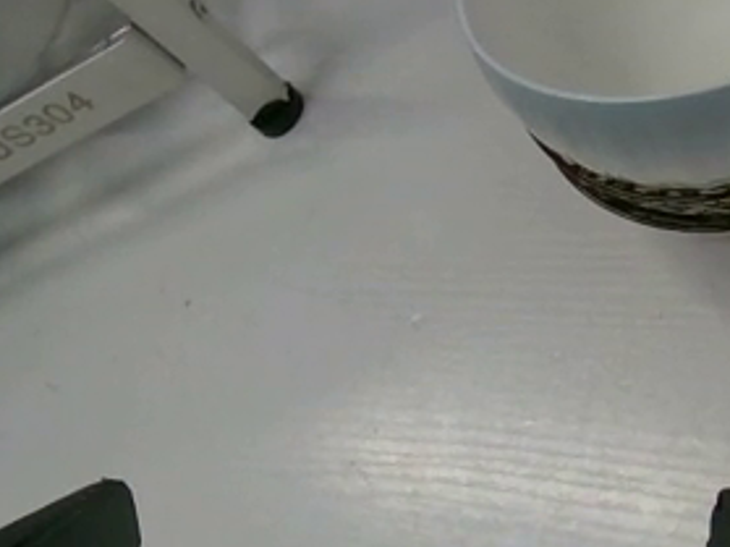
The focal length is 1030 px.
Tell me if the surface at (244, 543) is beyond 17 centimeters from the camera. yes
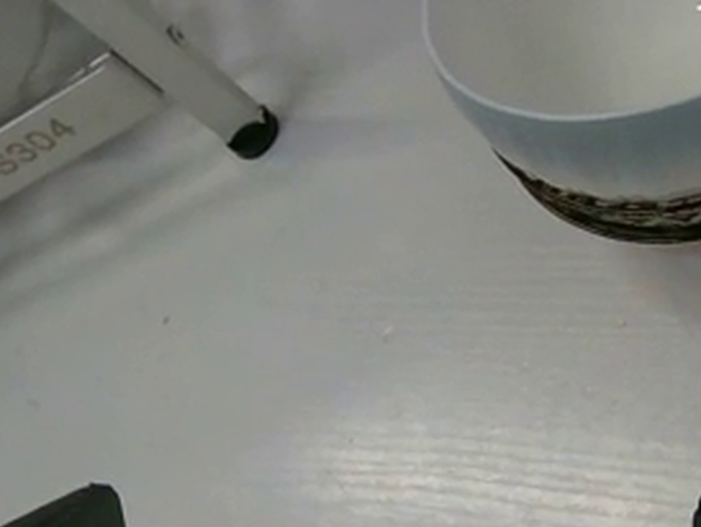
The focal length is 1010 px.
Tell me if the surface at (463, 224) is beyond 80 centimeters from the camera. no
